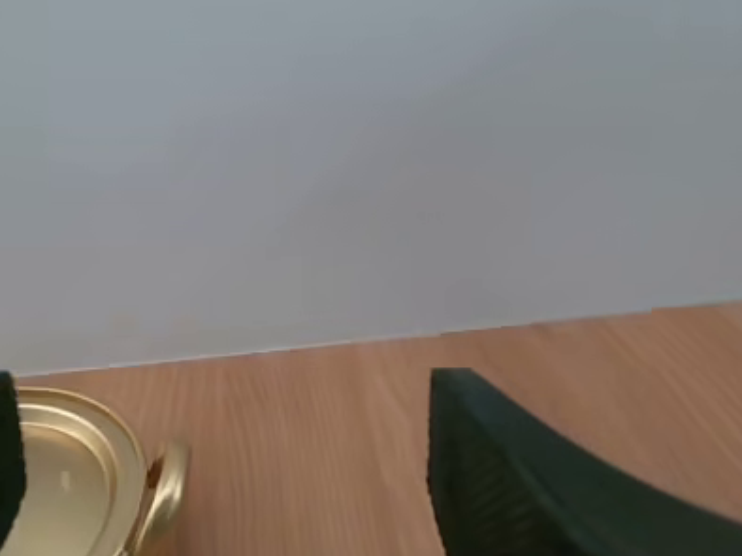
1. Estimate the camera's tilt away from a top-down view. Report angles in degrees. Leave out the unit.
60
